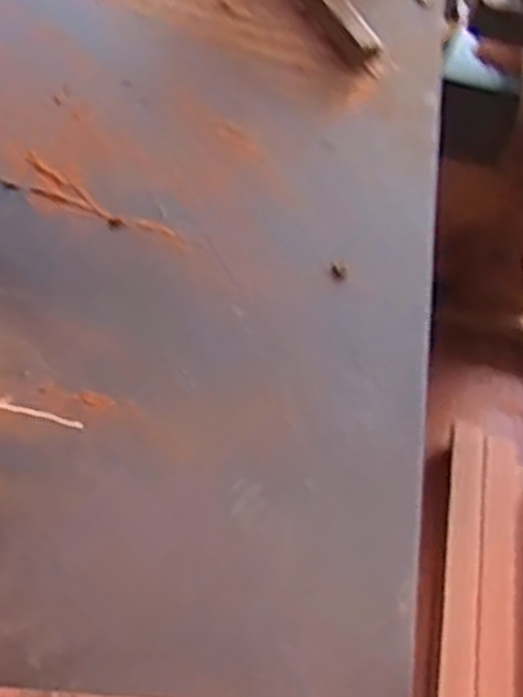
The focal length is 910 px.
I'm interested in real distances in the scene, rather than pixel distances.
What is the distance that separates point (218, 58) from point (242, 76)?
1.33 inches

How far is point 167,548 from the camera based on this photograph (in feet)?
2.10

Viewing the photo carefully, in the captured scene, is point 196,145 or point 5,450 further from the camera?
point 196,145

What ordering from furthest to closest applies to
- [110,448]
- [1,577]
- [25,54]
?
[25,54]
[110,448]
[1,577]

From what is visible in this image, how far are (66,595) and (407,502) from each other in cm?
25.2

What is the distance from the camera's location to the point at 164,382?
0.71 meters

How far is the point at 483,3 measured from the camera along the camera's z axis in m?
1.10

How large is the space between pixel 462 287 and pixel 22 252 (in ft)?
3.95

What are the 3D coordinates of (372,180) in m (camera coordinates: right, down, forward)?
(0.102, -0.157, 0.851)

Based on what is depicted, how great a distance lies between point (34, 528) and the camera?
616 mm

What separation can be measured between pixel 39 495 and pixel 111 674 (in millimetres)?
125

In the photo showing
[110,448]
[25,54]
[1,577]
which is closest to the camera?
[1,577]

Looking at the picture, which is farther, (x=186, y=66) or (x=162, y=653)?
(x=186, y=66)

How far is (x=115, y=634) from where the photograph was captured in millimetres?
596

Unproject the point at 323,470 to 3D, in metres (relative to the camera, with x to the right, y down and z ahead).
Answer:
(0.044, 0.088, 0.690)

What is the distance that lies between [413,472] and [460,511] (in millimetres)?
909

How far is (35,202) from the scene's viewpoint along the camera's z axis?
2.457 ft

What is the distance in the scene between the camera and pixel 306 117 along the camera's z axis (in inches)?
33.63

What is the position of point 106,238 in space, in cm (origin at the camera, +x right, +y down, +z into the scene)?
(-12.7, -9.0, 73.7)

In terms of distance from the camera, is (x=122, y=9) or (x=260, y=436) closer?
(x=260, y=436)

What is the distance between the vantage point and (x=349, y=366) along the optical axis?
0.74m

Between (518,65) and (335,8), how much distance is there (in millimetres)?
548

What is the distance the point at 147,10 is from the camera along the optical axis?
35.70 inches
